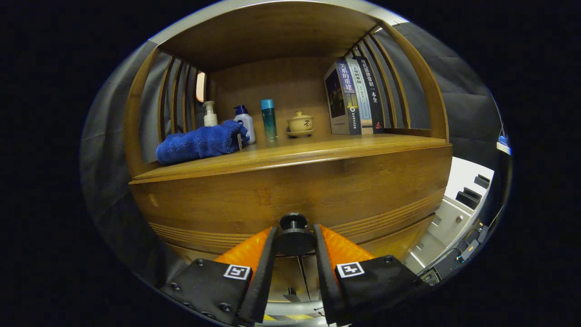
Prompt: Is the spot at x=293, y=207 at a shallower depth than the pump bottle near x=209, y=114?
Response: Yes.

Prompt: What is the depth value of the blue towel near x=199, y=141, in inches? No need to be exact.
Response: Looks like 8 inches.

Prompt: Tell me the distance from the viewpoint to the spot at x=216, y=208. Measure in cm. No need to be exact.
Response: Estimated at 15 centimetres.

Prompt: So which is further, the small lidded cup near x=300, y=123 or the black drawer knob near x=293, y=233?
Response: The small lidded cup, it's more distant.

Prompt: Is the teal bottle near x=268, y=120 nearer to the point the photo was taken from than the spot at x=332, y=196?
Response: No.

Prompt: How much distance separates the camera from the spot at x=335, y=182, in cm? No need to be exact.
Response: Somewhere near 14 centimetres.

